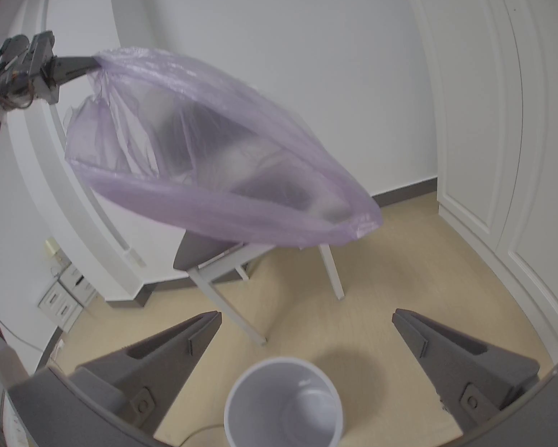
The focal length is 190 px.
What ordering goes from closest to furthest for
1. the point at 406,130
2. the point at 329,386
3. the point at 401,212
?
the point at 329,386, the point at 406,130, the point at 401,212

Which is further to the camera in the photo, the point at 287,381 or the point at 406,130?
the point at 406,130

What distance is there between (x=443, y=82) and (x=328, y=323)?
3.081ft

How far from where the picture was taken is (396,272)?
61.8cm

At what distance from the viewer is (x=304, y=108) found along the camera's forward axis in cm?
75.8

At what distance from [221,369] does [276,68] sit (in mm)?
1232

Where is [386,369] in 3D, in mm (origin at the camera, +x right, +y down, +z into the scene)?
(285, 411, 381)

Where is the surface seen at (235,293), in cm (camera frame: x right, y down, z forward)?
(-22.1, 34.3, 89.3)

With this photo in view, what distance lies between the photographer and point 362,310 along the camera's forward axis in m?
0.566

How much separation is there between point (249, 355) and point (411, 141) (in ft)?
3.957

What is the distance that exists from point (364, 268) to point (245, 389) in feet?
1.976

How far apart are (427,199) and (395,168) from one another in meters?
0.278

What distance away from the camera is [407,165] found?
0.826 m

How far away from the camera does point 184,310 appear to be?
920 millimetres

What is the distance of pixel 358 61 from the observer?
606mm

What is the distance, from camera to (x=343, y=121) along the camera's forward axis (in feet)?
2.510

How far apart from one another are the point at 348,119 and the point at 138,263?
4.763 feet

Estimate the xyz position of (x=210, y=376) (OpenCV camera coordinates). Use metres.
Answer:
(-0.272, 0.562, 0.564)

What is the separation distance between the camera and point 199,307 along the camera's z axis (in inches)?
35.51

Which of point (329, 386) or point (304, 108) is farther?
point (304, 108)

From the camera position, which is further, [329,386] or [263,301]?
[263,301]

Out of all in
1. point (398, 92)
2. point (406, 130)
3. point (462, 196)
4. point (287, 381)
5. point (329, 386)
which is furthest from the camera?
point (406, 130)

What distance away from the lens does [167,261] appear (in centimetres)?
97.6
